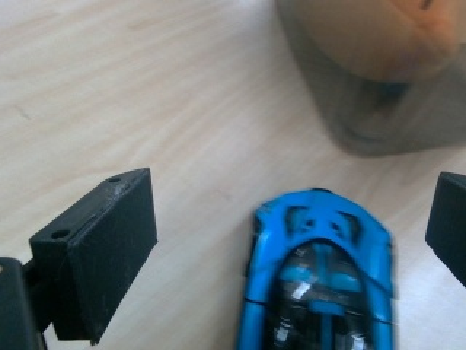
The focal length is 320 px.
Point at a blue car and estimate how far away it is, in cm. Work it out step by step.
Location: (319, 288)
Edge pixels: (248, 269), (391, 269)
Span in pixels = 391 - 248 = 143 px
Physical span ~ 6.2 cm
Depth = focal length * physical span / span in pixels = 320 * 6.2 / 143 = 13.9 cm
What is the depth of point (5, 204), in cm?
17.0
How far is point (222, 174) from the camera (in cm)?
18.7
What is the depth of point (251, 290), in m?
0.131
